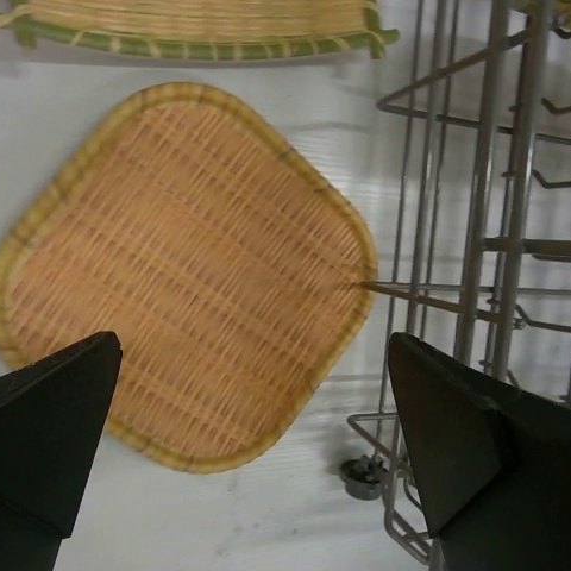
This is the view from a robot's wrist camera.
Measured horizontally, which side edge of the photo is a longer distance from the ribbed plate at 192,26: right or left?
right
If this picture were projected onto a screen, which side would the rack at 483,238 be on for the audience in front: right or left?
right
